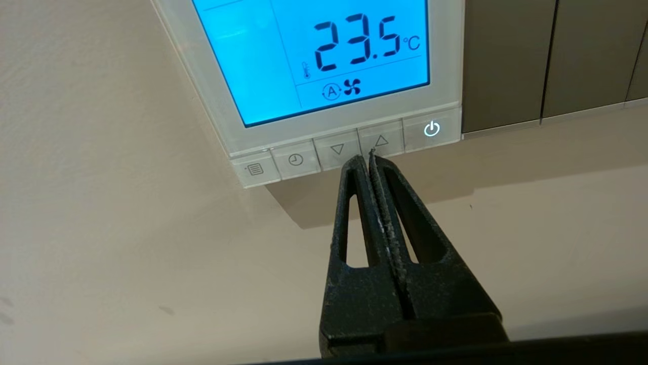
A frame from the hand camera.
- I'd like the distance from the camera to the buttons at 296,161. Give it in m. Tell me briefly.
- Depth: 0.120 metres.
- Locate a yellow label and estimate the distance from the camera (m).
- I can't see the yellow label here.
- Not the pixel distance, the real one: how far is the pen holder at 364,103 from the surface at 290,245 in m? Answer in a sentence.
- I don't see the pen holder anywhere in the frame.
